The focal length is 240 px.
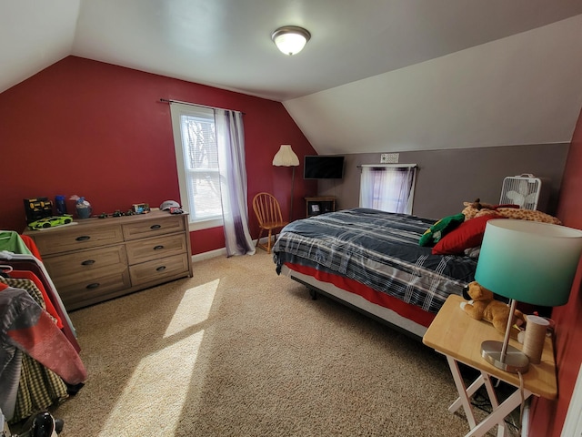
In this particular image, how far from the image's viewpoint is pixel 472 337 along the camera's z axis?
1.00 m

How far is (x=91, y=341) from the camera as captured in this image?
1.82 m

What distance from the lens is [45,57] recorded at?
1976 mm

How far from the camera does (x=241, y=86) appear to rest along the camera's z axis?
321 cm

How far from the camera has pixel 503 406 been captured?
94cm

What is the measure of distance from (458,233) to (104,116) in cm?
342

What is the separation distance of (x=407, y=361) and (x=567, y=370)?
1.06 meters

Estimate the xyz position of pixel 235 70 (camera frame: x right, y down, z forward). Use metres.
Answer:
(-0.63, -1.68, 2.68)

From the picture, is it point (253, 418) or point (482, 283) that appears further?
point (253, 418)

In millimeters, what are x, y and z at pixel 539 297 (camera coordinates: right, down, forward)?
(713, 226, 676)

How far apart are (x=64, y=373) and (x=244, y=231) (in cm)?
252

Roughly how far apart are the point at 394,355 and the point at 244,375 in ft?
3.45

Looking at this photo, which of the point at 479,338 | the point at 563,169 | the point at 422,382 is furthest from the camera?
the point at 563,169

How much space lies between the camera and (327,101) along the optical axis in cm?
355

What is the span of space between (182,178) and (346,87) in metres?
2.50

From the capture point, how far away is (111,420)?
1267 millimetres

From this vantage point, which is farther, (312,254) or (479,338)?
(312,254)

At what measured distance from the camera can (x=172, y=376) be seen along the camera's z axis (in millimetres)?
1533

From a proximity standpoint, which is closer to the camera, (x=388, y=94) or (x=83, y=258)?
(x=83, y=258)

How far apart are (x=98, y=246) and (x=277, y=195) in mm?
2668

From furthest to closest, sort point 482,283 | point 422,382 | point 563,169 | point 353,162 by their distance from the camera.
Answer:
point 353,162 → point 563,169 → point 422,382 → point 482,283

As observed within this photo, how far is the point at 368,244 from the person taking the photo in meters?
1.92

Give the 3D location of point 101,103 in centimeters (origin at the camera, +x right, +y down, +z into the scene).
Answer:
(-197, -119, 244)
